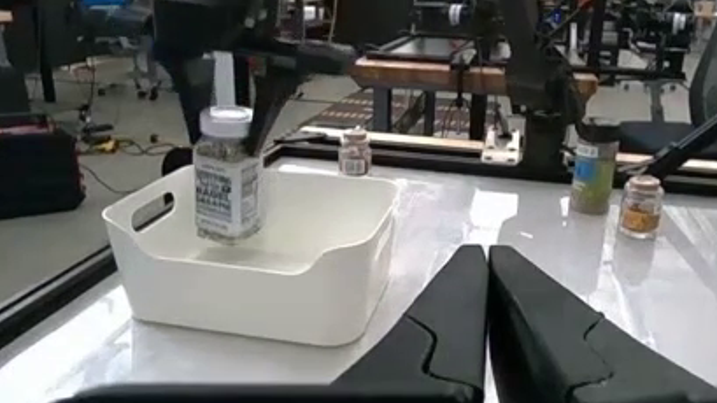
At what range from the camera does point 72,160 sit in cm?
283.0

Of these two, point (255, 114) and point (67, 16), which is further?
point (67, 16)

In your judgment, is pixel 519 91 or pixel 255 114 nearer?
pixel 255 114

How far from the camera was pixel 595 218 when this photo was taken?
0.598 meters

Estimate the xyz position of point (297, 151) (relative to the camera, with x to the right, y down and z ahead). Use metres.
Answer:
(-0.083, -0.071, 0.818)

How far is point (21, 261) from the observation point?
7.951 feet

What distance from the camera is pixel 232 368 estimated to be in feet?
1.260

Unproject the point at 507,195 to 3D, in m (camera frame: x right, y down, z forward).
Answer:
(0.179, -0.007, 0.664)

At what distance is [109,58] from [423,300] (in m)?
5.724

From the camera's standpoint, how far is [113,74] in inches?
207.47

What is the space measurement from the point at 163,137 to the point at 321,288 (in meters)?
3.853

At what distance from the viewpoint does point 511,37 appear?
24.90 inches

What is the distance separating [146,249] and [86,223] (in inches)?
101.65

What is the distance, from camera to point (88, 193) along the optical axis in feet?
10.208

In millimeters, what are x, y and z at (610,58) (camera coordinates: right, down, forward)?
(1008, -572, 2132)

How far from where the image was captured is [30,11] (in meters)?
3.954

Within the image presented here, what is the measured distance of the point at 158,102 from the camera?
16.121 feet

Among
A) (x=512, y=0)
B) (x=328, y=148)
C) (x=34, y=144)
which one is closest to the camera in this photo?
(x=512, y=0)

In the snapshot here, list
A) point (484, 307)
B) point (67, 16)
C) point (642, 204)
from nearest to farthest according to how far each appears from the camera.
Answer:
point (484, 307)
point (642, 204)
point (67, 16)

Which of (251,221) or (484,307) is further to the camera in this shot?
(251,221)

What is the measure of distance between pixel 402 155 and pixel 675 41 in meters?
1.271

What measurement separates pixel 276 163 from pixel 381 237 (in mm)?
417

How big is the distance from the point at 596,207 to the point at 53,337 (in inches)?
20.29
